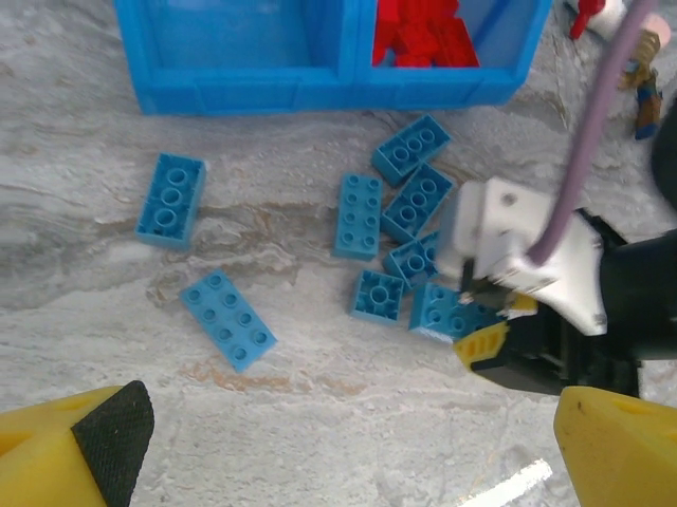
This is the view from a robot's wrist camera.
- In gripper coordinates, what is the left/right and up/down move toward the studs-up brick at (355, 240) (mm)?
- To center the studs-up brick at (355, 240) on the tool axis, the gripper moves 5 mm to the right and 52 mm down.
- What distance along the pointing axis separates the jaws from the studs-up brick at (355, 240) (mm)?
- Roughly 213 mm ahead of the tips.
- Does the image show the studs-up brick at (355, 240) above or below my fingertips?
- In the image, the studs-up brick at (355, 240) is above the fingertips.
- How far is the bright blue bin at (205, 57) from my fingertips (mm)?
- Approximately 348 mm.
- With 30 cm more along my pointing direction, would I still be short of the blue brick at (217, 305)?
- No.
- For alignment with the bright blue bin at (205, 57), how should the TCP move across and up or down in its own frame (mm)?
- You'd move 122 mm to the left and 72 mm up.
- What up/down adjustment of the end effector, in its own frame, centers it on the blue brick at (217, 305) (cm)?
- The TCP, moving up or down in the gripper's frame to center on the blue brick at (217, 305), needs to go 7 cm down.
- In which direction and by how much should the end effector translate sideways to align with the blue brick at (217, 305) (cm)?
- 9 cm to the left, roughly.
